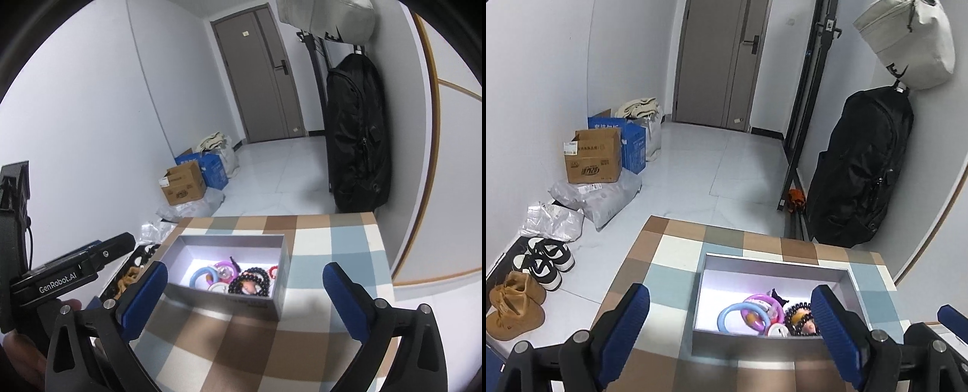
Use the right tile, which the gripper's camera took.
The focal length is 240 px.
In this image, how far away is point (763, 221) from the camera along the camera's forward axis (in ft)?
3.82

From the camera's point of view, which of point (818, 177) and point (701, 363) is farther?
point (818, 177)

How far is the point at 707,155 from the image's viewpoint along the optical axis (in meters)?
1.79

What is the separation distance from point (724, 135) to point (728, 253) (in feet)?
6.81

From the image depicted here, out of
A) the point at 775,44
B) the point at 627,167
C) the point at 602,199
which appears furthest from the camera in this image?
the point at 775,44

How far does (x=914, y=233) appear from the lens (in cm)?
39.4

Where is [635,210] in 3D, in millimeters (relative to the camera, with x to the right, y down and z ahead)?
(-439, 62, 1078)

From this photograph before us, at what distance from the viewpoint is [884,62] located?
0.37m

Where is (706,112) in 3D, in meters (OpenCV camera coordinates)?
(-0.219, -0.920, 2.460)

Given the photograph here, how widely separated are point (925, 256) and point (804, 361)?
424 millimetres

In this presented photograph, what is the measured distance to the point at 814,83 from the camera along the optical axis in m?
0.88

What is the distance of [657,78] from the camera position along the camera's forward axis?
2.01 metres

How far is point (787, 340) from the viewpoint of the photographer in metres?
0.17

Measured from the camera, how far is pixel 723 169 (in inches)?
63.65

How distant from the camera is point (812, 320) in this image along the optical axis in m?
0.23

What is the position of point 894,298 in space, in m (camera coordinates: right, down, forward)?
(0.281, 0.160, 0.288)

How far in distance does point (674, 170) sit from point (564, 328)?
1134 mm

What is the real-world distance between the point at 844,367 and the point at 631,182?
1207mm

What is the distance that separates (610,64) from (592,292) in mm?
1289

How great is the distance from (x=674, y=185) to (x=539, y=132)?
804mm

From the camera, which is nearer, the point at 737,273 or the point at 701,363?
the point at 701,363

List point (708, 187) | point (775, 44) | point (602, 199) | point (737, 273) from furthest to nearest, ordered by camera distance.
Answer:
point (775, 44) → point (708, 187) → point (602, 199) → point (737, 273)

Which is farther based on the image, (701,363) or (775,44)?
(775,44)
